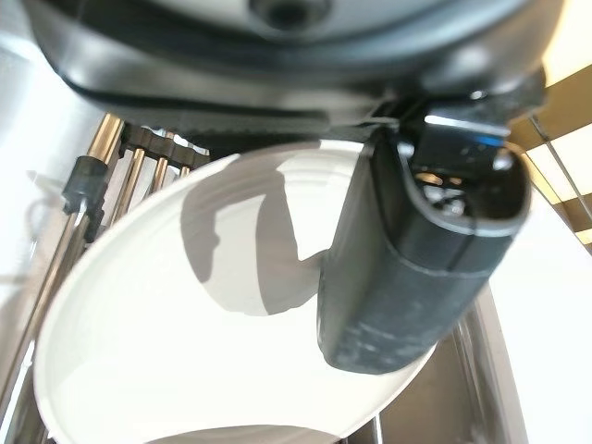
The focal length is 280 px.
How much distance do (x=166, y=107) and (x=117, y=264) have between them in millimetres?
62

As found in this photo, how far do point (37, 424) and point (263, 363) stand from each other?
0.317 ft

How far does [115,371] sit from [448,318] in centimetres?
13.1

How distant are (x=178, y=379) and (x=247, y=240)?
8.3 centimetres

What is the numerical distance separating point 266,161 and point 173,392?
126 millimetres

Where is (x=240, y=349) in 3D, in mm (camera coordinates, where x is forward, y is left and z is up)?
(156, 36, -63)

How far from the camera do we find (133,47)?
0.041 metres

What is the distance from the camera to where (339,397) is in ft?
0.587

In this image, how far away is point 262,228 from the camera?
12.2cm

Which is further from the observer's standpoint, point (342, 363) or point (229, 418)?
point (229, 418)

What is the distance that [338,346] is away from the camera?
99mm

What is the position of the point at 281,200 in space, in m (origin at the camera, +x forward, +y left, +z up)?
(0.114, 0.010, 0.014)

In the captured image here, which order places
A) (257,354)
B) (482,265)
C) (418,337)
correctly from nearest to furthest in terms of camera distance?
(482,265)
(418,337)
(257,354)

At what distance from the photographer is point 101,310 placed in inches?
4.04

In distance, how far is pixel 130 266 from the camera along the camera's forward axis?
103 mm

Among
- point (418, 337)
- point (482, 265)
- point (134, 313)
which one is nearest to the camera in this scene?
point (482, 265)

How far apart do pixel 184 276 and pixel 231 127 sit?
2.93 inches

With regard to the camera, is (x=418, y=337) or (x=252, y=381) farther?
(x=252, y=381)

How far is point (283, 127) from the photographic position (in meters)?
0.073

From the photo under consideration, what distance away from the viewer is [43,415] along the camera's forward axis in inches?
3.82

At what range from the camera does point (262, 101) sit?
60 millimetres

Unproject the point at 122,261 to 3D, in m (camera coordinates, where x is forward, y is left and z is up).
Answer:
(0.099, 0.064, -0.009)

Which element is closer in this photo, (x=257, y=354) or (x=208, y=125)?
(x=208, y=125)
